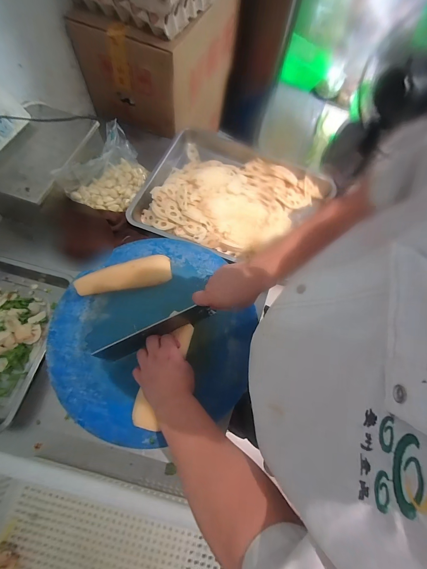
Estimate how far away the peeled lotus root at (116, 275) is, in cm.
55.0
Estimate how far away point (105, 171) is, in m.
0.593
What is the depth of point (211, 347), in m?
0.516
